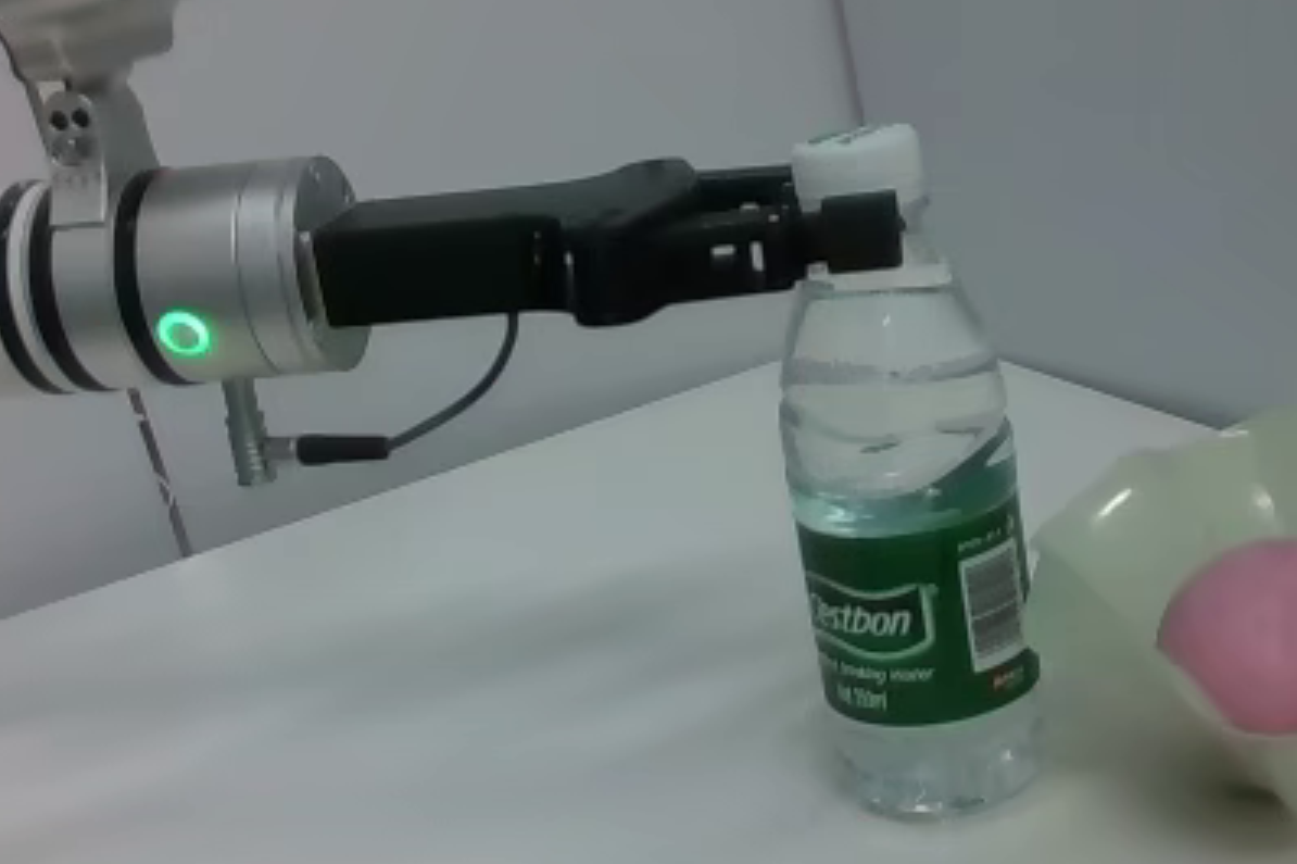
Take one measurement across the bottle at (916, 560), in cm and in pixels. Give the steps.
Real size ≈ 18.5 cm
Endpoints: (846, 135), (959, 813)
Apparent size = √((959 − 846)² + (813 − 135)²) = 687 px
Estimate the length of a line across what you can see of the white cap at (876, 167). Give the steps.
Real size ≈ 3.2 cm
Endpoints: (793, 167), (923, 167)
Apparent size = 923 − 793 = 130 px
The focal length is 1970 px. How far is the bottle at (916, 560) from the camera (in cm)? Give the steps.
Depth = focal length × real size ÷ apparent size = 1970 × 18.5 ÷ 687 = 53.0 cm
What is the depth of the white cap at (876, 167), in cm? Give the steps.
Depth = focal length × real size ÷ apparent size = 1970 × 3.2 ÷ 130 = 48.5 cm
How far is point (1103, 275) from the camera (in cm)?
81.1
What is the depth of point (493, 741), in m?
0.637
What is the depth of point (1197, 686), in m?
0.479
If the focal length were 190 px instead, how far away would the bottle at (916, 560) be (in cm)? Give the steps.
Depth = focal length × real size ÷ apparent size = 190 × 18.5 ÷ 687 = 5.1 cm
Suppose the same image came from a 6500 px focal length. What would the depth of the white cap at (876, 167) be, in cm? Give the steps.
Depth = focal length × real size ÷ apparent size = 6500 × 3.2 ÷ 130 = 160.0 cm
